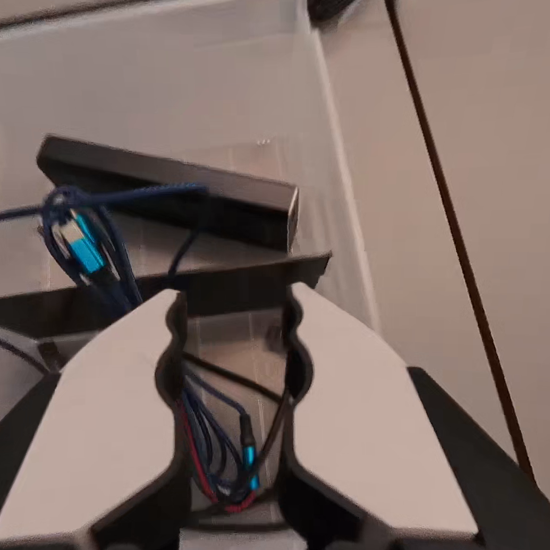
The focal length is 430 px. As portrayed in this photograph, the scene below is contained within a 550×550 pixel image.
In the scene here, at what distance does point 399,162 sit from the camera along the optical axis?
0.34m

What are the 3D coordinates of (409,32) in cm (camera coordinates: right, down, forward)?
(11.0, -20.0, 39.9)

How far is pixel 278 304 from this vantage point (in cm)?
26.8

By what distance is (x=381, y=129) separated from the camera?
344 millimetres

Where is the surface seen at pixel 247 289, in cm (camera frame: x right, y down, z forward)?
(-1.7, 1.0, 24.0)

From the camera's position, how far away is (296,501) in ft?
0.23

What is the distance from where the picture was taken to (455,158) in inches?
13.88

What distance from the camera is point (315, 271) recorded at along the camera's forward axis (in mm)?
226

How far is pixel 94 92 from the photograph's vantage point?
0.899ft

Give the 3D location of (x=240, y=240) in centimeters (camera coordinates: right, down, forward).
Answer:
(-2.5, -2.0, 28.9)

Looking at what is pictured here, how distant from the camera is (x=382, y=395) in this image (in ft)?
0.29

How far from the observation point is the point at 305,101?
0.26 metres
